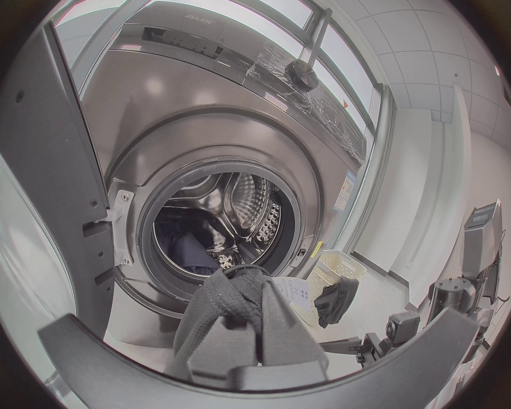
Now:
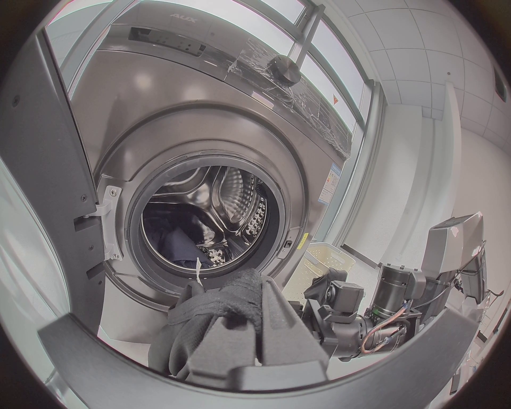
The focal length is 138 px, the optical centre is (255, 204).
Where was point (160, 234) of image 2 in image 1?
[170, 238]
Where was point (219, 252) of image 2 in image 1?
[230, 258]
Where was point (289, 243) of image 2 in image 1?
[303, 251]
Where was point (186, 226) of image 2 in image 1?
[197, 231]
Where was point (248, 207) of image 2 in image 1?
[260, 213]
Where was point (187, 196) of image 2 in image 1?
[198, 201]
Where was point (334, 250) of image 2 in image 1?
[345, 258]
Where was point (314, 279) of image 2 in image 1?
[324, 288]
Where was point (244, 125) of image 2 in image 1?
[261, 130]
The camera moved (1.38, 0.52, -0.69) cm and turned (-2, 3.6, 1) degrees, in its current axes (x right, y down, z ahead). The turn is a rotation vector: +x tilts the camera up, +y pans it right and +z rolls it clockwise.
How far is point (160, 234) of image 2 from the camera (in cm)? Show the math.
Match in image 1: (170, 238)
Lens distortion: too large to triangulate
Estimated depth ≈ 41.2 cm
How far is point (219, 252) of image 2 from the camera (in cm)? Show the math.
Match in image 1: (230, 258)
Lens distortion: small
With the camera's turn undone = (230, 258) rotated by (2, -3.6, -1) degrees = (222, 254)
Parallax in x = 222 − 219 = 3 px, too small to triangulate
Estimated depth ≈ 56.6 cm
